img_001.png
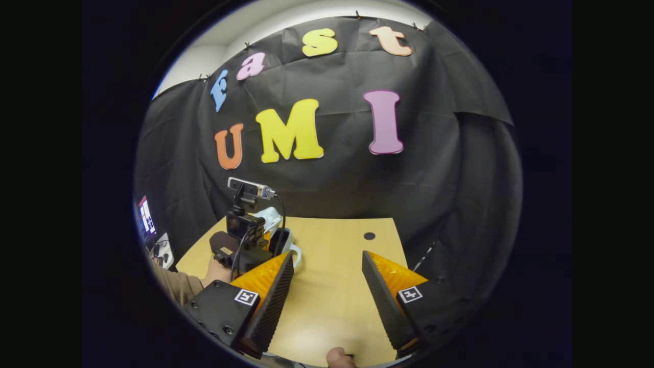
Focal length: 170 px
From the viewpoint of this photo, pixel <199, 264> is 56.8 cm away.
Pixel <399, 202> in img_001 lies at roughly 78.9 cm from the camera.
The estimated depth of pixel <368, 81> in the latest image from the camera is 56.8 cm.
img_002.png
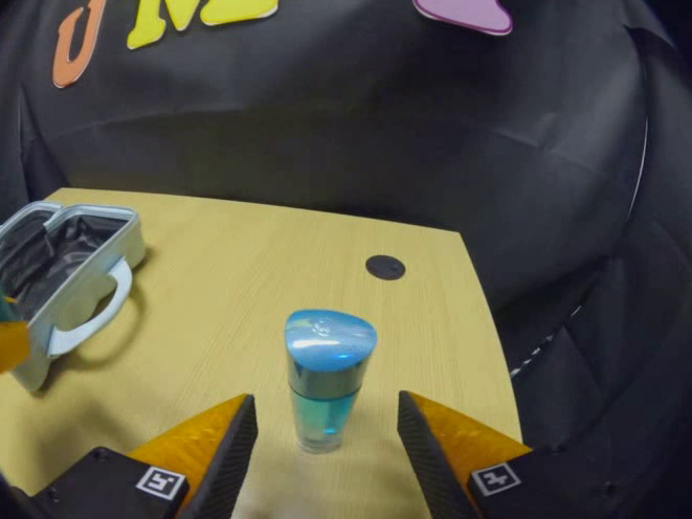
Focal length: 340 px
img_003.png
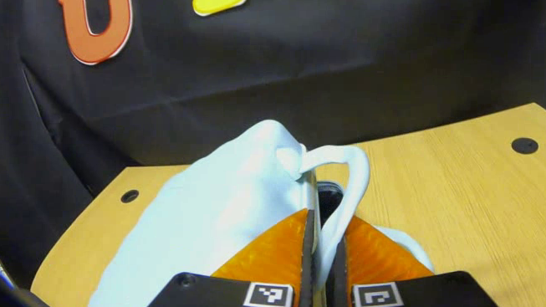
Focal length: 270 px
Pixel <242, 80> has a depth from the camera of 48.1 cm.
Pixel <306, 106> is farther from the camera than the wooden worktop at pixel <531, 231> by 28.3 cm.
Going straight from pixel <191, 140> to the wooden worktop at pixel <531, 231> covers 66.0 cm.
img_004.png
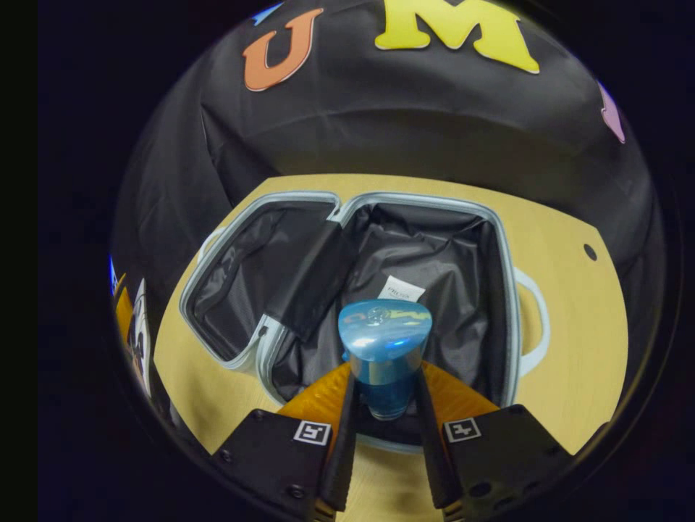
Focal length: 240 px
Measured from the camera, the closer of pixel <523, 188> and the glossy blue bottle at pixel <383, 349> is the glossy blue bottle at pixel <383, 349>.
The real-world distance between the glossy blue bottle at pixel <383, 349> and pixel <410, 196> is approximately 30.9 cm.
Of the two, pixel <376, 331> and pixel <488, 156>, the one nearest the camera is pixel <376, 331>.
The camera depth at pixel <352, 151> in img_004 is 56.3 cm.
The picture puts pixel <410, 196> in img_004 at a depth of 34.1 cm.
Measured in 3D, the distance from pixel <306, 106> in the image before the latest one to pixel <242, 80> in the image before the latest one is 13.5 cm.
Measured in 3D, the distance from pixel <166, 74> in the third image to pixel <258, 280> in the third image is 52.7 cm.
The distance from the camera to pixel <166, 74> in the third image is 50.6 cm.
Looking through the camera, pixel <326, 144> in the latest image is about 54.2 cm away.
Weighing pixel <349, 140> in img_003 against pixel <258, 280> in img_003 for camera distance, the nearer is pixel <258, 280> in img_003.
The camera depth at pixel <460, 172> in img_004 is 53.9 cm.
